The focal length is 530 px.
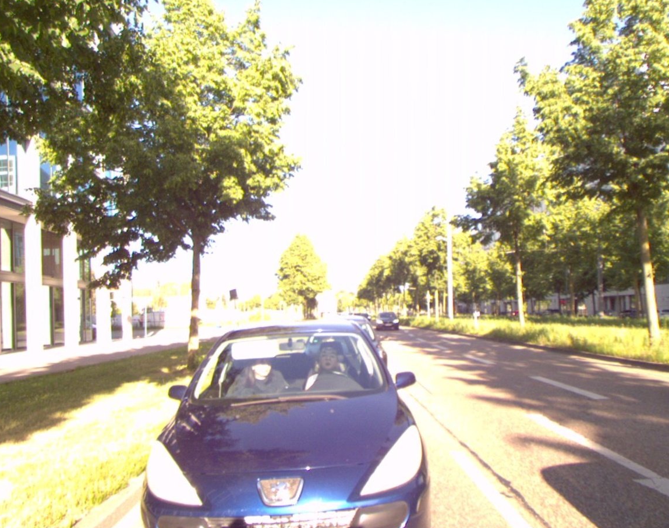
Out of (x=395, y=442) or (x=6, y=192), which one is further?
(x=6, y=192)

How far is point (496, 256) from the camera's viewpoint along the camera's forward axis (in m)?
54.4

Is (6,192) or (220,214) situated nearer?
(220,214)

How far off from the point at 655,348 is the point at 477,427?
9.07m

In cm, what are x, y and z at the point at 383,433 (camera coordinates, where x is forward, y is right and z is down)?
(329, 31, 108)

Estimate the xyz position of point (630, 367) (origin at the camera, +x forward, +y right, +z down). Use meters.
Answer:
(12.90, 7.29, 2.58)

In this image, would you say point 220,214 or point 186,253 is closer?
point 220,214

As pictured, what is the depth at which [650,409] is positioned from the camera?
8147 mm

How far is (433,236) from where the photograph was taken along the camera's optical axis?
41684mm

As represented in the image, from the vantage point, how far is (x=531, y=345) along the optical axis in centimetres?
1961

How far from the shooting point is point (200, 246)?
14.7 meters

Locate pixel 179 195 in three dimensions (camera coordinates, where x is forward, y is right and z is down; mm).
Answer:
(12222, -3522, -1527)

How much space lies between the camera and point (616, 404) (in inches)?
342

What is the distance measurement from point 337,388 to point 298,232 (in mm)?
50729

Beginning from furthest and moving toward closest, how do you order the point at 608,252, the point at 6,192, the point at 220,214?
the point at 608,252 → the point at 6,192 → the point at 220,214

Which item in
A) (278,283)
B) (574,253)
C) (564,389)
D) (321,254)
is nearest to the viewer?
(564,389)

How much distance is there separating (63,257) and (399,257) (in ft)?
103

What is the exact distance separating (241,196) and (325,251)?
52658 millimetres

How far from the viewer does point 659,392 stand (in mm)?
9661

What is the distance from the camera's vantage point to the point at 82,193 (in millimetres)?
12654

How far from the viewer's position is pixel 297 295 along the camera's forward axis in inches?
1788

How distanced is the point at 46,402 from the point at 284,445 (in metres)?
8.83

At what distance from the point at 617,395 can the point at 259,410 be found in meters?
7.80
